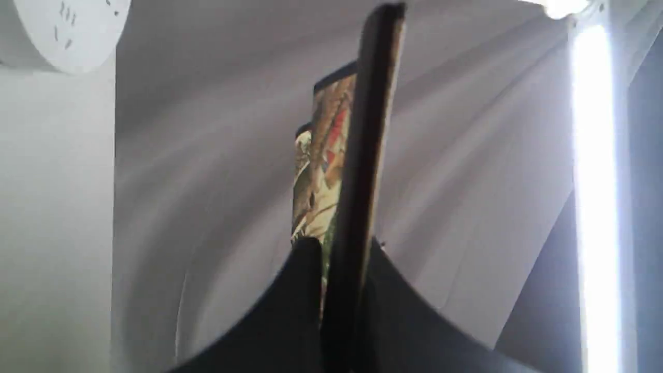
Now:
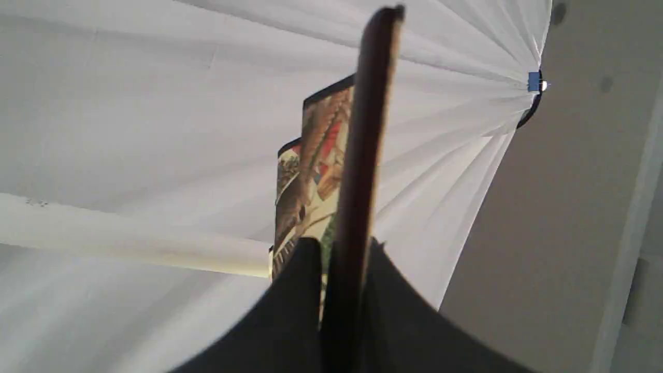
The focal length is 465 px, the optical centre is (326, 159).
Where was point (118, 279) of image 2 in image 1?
[254, 141]
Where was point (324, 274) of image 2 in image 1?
on the gripper
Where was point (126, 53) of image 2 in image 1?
out of view
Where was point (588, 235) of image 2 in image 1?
out of view
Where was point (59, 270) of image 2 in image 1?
[201, 130]
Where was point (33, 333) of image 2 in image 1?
[182, 189]
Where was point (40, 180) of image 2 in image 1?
[179, 39]
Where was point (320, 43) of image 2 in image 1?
out of view
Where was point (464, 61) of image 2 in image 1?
out of view
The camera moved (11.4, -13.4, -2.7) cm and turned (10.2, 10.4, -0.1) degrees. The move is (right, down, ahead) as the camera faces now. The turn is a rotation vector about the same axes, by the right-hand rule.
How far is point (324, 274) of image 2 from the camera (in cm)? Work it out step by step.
Same point in image 1: it moves with the camera, so can't triangulate
Estimated depth ≈ 9.7 cm
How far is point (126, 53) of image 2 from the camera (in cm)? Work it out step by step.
Same point in image 1: out of view, so can't triangulate
Estimated depth ≈ 104.0 cm
